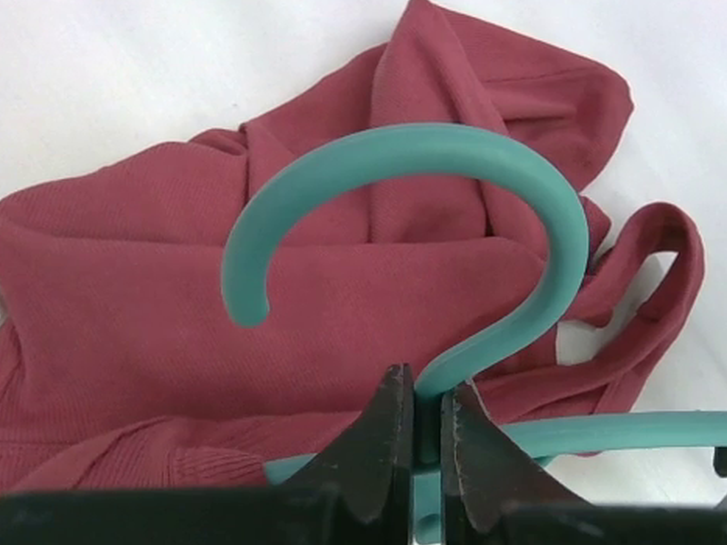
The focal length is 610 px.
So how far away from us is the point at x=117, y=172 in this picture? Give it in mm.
Looks like 252 millimeters.

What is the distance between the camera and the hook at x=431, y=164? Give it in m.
I'd estimate 0.086 meters.

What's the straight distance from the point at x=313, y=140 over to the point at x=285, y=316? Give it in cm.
About 10.1 centimeters.

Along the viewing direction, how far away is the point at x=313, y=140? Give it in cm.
It's about 30.1 centimeters away.

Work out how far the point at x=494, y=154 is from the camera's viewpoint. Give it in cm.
8.6 centimeters, roughly.

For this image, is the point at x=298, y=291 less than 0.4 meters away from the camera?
Yes

